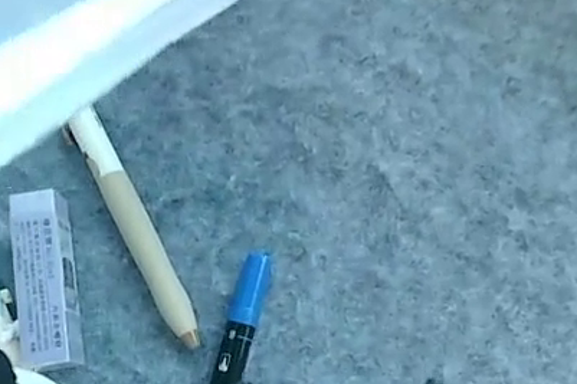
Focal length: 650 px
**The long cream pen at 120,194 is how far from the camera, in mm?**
Approximately 223 mm

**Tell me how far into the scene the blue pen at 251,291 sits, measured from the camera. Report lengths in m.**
Approximately 0.218 m

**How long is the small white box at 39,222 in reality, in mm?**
Approximately 59 mm

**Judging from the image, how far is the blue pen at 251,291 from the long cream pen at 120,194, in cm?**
Approximately 5.6 cm

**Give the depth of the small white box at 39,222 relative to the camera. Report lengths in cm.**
Approximately 21.4 cm

